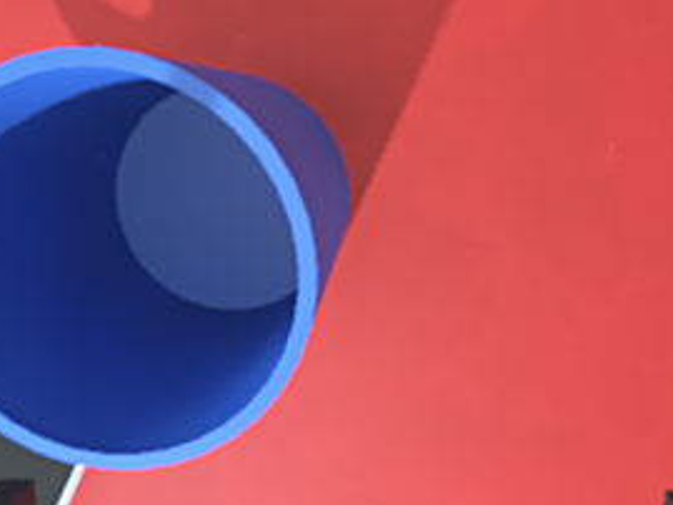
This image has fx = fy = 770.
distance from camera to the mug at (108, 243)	227 millimeters.
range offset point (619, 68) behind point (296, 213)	96 millimeters.
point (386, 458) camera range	253 millimeters.
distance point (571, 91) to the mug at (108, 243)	142 millimeters.
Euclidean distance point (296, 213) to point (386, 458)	147 millimeters.
